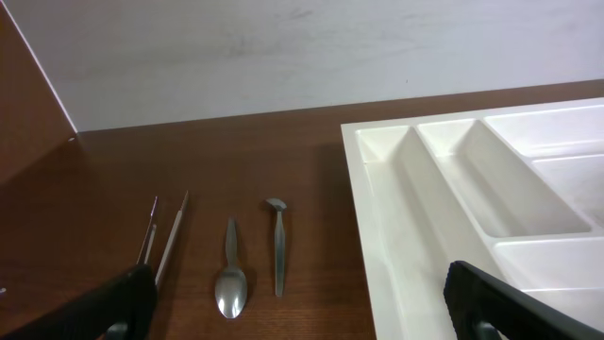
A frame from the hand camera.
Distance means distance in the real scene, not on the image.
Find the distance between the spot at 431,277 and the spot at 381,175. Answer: Approximately 15.9 centimetres.
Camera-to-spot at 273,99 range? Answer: Approximately 61.0 centimetres.
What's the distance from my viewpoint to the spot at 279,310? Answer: Approximately 25.9 centimetres.
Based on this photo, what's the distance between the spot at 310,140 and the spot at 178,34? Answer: Approximately 31.3 centimetres.
